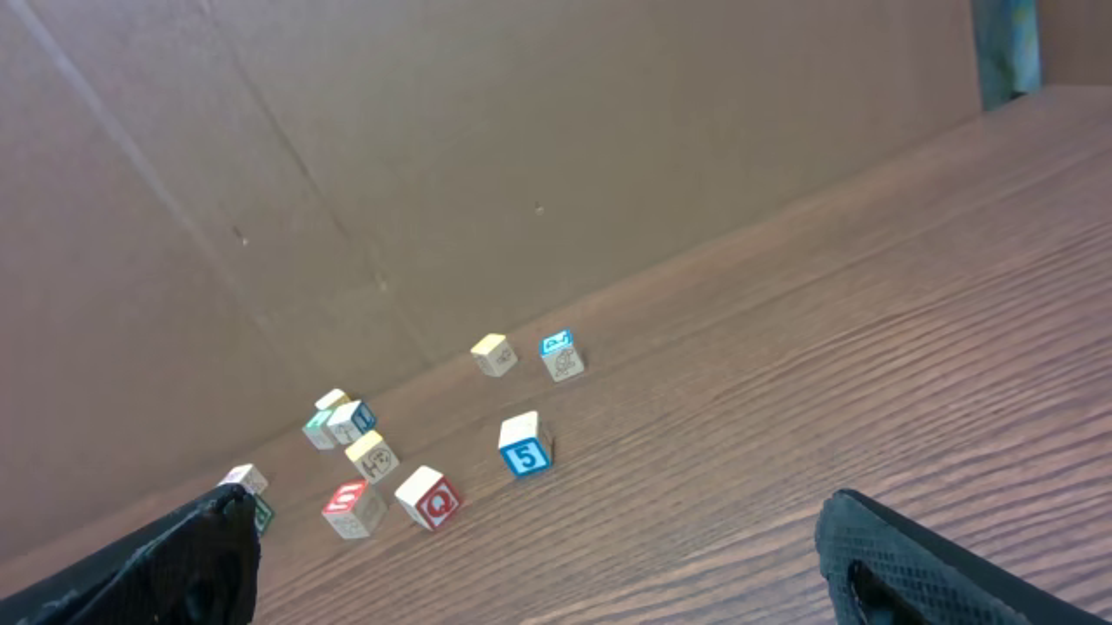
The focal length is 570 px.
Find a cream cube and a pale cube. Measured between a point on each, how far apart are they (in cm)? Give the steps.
Cream cube: at (372, 457), depth ≈ 48.9 cm
Pale cube: at (353, 513), depth ≈ 42.3 cm
Gap across the image ≈ 2.6 cm
Depth gap = 48.9 - 42.3 = 6.6 cm
Total distance = √(gap across the image² + depth gap²) = √(2.6² + 6.6²) = 7.1 cm
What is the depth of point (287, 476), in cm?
58.1
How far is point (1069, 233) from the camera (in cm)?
36.9
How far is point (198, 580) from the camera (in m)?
0.079
